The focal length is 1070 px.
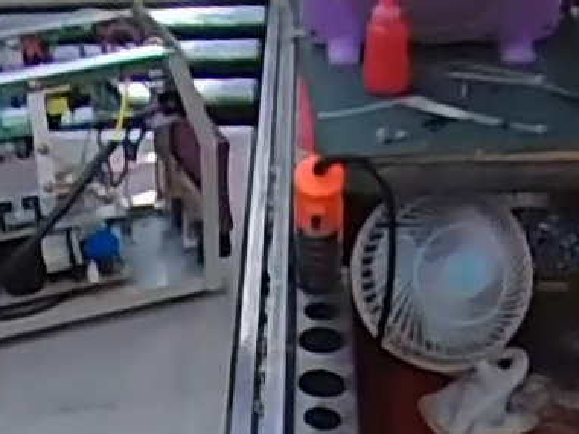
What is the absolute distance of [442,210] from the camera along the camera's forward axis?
4.097 feet

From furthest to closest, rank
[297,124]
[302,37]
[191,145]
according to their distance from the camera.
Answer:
[302,37] → [297,124] → [191,145]

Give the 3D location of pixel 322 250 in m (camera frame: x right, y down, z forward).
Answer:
(0.030, 0.031, 1.008)

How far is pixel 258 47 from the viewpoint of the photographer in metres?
1.556

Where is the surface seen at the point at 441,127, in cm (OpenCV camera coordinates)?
(15.9, -9.6, 116.4)

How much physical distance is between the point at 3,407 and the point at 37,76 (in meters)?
0.267

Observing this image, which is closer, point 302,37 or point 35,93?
point 35,93

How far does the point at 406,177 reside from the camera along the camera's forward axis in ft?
3.768

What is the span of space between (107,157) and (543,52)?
0.601 metres

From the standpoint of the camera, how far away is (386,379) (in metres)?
1.391

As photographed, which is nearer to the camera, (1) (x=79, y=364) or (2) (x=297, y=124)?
(1) (x=79, y=364)

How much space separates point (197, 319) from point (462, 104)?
1.441 ft

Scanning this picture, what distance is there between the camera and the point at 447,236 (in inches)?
49.64

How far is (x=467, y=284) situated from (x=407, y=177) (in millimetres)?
173

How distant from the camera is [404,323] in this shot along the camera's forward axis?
123.6 cm

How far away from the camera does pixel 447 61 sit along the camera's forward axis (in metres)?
1.260

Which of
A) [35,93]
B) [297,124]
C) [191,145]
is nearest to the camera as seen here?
[35,93]

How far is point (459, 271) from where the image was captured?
1255 millimetres

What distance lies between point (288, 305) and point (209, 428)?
0.184 meters

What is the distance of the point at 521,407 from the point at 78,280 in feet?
2.121

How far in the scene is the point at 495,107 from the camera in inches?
47.88

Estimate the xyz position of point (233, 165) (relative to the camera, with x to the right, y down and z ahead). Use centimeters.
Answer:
(-6.3, -5.9, 121.7)
